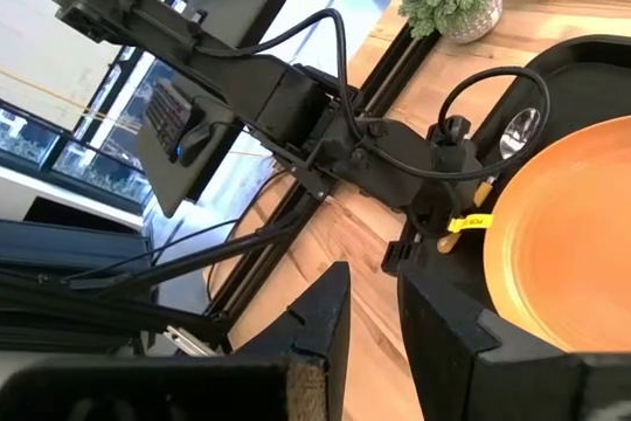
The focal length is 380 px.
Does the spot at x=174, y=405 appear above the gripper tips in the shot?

no

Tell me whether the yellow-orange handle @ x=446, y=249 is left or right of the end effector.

right

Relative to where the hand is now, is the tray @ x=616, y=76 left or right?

right

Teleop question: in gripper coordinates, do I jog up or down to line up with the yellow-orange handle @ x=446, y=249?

down

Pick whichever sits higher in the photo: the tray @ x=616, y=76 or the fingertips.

the tray @ x=616, y=76

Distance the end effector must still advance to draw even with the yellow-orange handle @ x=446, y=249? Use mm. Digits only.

315

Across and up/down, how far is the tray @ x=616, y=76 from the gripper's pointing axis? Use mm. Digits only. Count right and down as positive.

285, -50

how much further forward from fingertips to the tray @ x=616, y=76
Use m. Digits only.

0.335

